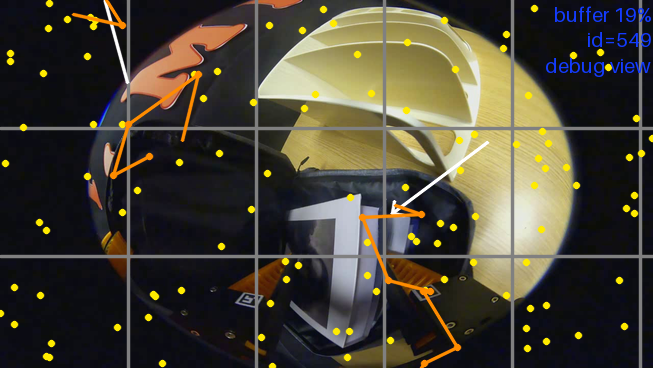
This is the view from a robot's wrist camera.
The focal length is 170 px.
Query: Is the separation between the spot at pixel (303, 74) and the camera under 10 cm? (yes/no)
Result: No
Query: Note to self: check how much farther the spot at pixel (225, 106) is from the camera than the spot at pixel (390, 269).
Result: 21.4 cm
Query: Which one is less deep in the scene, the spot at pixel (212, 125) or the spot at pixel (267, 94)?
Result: The spot at pixel (267, 94)
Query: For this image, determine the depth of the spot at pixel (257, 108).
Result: 37.5 cm
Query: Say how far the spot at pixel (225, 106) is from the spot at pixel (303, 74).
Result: 26.4 cm
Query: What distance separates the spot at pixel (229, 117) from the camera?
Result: 33.7 cm
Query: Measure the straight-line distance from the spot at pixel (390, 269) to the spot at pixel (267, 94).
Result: 25.3 cm
